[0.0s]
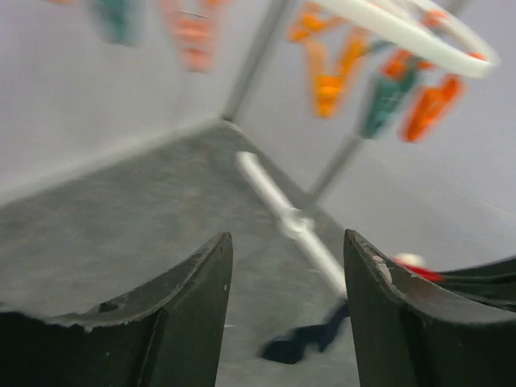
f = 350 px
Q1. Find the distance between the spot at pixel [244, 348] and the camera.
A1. 19.9 inches

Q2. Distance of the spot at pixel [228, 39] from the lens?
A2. 26.0 inches

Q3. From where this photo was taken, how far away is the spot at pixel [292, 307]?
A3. 22.7 inches

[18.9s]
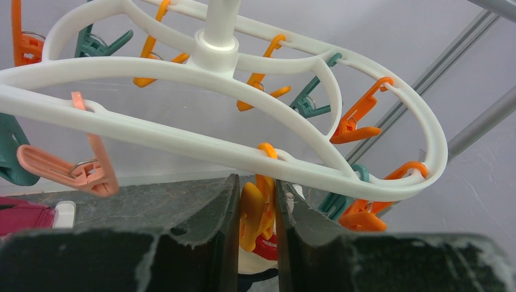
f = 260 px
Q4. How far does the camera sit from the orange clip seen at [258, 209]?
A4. 4.8 inches

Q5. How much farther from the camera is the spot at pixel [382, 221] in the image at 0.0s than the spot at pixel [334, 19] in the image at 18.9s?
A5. 10.3 inches

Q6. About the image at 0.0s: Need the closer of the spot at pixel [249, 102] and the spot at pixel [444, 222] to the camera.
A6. the spot at pixel [444, 222]

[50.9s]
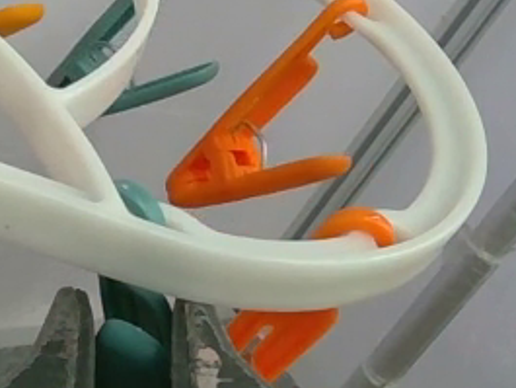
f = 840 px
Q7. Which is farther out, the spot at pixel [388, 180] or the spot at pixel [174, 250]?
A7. the spot at pixel [388, 180]

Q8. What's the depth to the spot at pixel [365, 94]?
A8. 32.8 inches

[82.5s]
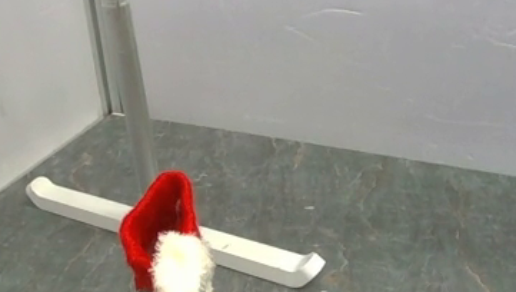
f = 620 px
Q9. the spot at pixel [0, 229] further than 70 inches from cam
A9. no

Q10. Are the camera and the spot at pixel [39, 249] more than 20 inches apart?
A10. yes

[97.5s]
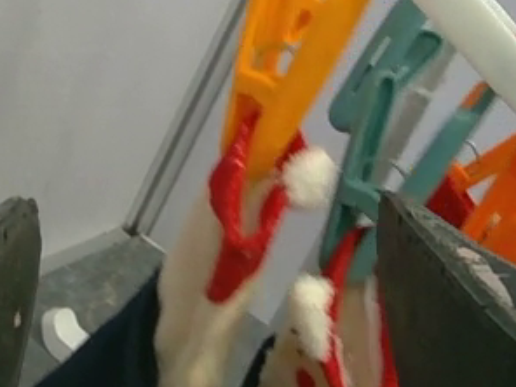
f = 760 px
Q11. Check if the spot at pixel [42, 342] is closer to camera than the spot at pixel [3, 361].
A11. no

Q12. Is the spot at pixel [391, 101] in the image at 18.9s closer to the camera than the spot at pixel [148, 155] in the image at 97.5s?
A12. yes

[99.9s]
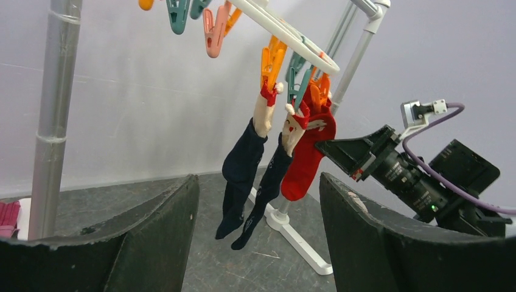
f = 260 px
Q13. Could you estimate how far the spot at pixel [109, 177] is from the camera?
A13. 24.0 inches

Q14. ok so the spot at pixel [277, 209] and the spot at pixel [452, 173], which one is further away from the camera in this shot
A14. the spot at pixel [277, 209]

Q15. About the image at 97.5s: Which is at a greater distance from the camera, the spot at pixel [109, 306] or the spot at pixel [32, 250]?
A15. the spot at pixel [109, 306]

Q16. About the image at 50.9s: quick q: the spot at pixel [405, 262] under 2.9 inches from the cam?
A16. no

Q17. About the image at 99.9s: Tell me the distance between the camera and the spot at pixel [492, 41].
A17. 25.5 inches

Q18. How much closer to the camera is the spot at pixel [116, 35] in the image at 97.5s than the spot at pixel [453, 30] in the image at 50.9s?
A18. 5.2 inches

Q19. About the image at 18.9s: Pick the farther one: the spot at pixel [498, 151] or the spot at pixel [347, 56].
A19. the spot at pixel [498, 151]

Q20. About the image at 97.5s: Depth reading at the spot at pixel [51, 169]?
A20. 28.1 inches

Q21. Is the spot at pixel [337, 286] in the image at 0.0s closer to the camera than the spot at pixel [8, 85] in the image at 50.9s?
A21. no

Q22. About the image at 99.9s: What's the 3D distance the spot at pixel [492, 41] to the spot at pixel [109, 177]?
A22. 39.0 inches

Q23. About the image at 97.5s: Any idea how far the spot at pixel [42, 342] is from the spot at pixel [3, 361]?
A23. 22.5 inches

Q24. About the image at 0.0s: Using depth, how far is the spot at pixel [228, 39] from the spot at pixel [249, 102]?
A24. 7.0 inches

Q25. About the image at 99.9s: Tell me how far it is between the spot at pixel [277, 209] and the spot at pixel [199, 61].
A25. 16.7 inches

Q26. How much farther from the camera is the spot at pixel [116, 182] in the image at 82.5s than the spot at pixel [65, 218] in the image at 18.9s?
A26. 12.4 inches

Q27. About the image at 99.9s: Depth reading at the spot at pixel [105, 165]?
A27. 23.4 inches

